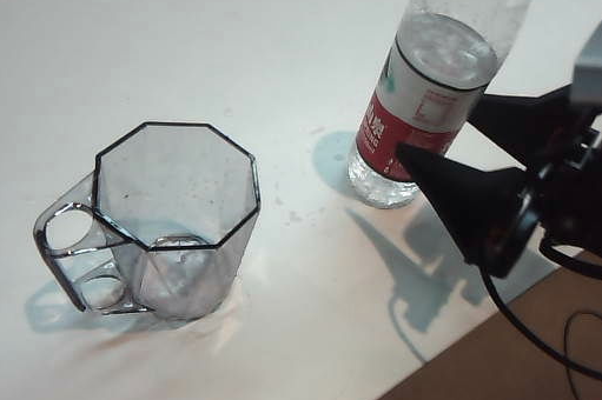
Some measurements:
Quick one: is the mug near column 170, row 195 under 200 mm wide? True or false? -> true
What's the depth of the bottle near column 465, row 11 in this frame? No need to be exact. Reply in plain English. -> Measured from the camera, the bottle near column 465, row 11 is 278 mm away.
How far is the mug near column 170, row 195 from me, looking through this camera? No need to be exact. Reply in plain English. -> The depth of the mug near column 170, row 195 is 333 mm.
